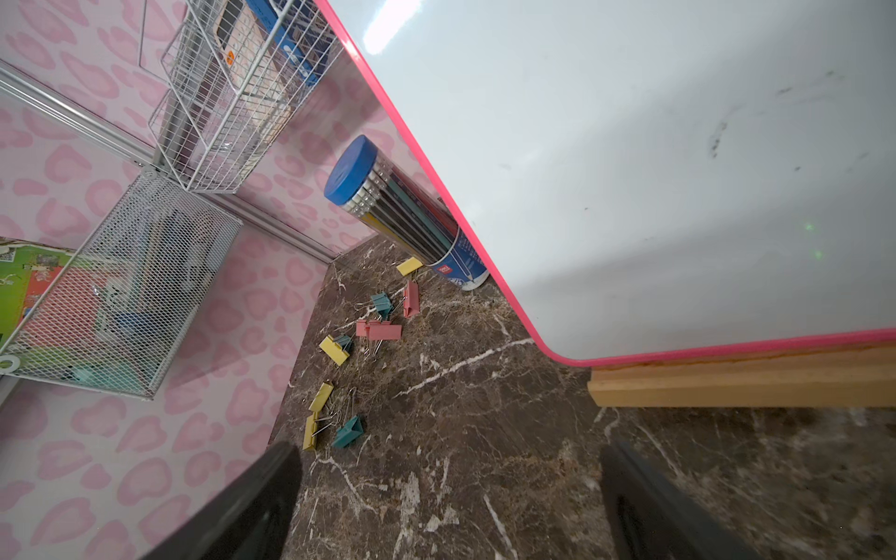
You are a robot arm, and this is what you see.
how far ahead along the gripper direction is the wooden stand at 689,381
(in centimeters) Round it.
7 cm

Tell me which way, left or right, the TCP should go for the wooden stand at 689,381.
right

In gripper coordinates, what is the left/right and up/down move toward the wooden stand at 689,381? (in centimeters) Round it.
13 cm to the right, 3 cm down

